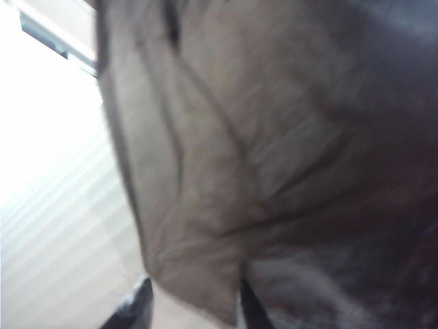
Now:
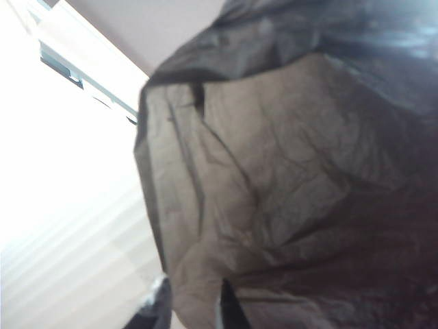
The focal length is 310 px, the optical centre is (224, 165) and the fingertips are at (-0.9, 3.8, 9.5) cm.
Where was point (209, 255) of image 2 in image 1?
[190, 217]
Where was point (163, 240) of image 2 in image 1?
[138, 200]
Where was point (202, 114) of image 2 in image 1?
[178, 50]
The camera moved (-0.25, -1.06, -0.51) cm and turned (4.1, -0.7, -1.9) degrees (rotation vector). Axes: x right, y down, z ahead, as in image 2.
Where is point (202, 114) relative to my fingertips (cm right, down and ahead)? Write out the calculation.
Match in image 1: (178, 50)
Lens distortion: small
Corrected for the turn = (178, 50) rotated by (-4.1, 0.7, 1.9) degrees = (186, 73)
Disparity in y = 73 - 114 = -41 px
Pixels from centre = 73 - 165 = -92 px
Depth = (focal length * move down - pixels from centre * move ahead) / disparity = (310 * (-1.06) - (-92) * (-0.51)) / (-41) = (-328.6 - 46.92) / (-41) = -375.52 / (-41) = 9.2 cm
Right of the camera = (x - centre x) * depth / focal length = (202 - 224) * 9.2 / 310 = -0.7 cm
Down from the camera = (y - centre y) * depth / focal length = (114 - 165) * 9.2 / 310 = -1.5 cm
From the fingertips = (right, down, depth) - fingertips = (-0.7, -1.5, 9.2) - (-0.9, 3.8, 9.5) = (0.2, -5.3, -0.3) cm
Would the fingertips close on that exact spot? no
